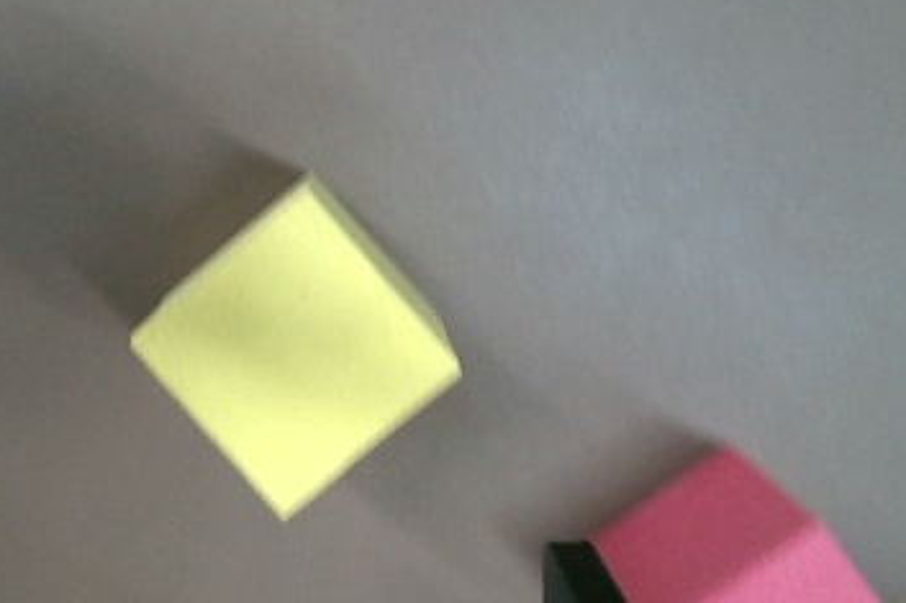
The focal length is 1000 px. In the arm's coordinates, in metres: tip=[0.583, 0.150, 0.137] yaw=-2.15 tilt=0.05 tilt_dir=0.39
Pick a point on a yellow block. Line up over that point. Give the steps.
Yellow block: at (299, 347)
Going straight down, the gripper lands at: (284, 416)
Offset right in the image ≈ 0.004 m
Offset up in the image ≈ 0.017 m
Image right, in the arm's axes = (cos(yaw), sin(yaw)) = (cos(-2.15), sin(-2.15)) = (-0.547, -0.837)
Image up, in the arm's axes = (-sin(yaw), cos(yaw)) = (0.837, -0.547)
Move = offset right * image right + offset up * image up = 0.004 * (-0.547, -0.837) + 0.017 * (0.837, -0.547) = (0.012, -0.013) m
Goal = tip + move = (0.583, 0.150) + (0.012, -0.013) = (0.595, 0.137) m
Length of the move = sqrt(0.012^2 + (-0.013)^2) = 0.018 m
Lined up before the move (within 0.02 m)? 0.018 < 0.02, so yes
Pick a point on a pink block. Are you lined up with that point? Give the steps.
Pink block: at (732, 576)
Going straight down, the gripper lands at: (284, 416)
Offset right in the image ≈ 0.114 m
Offset up in the image ≈ -0.048 m
Image right, in the arm's axes = (cos(yaw), sin(yaw)) = (cos(-2.15), sin(-2.15)) = (-0.547, -0.837)
Image up, in the arm's axes = (-sin(yaw), cos(yaw)) = (0.837, -0.547)
Move = offset right * image right + offset up * image up = 0.114 * (-0.547, -0.837) + (-0.048) * (0.837, -0.547) = (-0.103, -0.069) m
Goal = tip + move = (0.583, 0.150) + (-0.103, -0.069) = (0.480, 0.081) m
Length of the move = sqrt((-0.103)^2 + (-0.069)^2) = 0.124 m
Lined up (within 0.02 m)? 0.124 >= 0.02, so no
